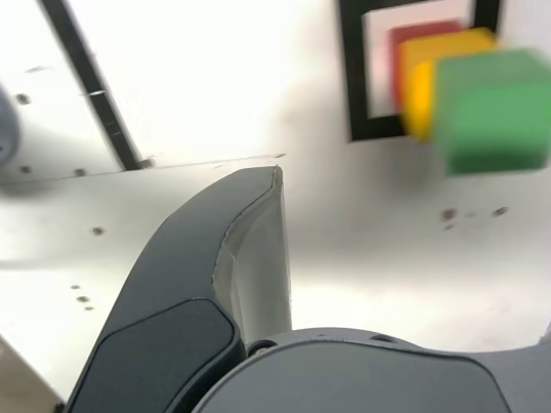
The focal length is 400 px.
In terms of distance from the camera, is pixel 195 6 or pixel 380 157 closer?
pixel 195 6

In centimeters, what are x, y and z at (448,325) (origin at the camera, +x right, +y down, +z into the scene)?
(17.8, 12.3, 41.0)

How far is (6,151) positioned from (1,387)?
286.9 centimetres

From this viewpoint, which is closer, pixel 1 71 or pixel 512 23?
pixel 512 23

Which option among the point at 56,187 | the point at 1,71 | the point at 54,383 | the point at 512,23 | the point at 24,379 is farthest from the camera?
the point at 24,379

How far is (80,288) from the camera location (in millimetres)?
443

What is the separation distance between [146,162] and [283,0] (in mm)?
166

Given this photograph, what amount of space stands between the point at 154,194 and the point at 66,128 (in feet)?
0.282

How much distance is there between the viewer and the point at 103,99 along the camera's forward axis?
30.0 cm

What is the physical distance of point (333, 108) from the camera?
0.284 meters

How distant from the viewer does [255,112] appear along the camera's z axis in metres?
0.293

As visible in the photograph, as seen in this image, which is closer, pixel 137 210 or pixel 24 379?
pixel 137 210

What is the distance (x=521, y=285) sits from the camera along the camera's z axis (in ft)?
1.198

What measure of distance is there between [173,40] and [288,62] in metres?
0.078

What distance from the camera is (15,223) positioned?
0.391 metres

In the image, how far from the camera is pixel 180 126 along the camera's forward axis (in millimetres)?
306

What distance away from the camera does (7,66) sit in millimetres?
292

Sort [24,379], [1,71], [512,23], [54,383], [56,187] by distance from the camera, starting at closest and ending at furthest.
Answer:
[512,23], [1,71], [56,187], [54,383], [24,379]

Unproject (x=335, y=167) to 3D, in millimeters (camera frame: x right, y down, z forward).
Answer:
(47, -30, 313)

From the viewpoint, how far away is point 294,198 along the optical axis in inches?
13.20

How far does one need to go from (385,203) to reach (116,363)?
0.945 ft

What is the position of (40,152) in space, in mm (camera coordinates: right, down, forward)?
(-198, -46, 336)
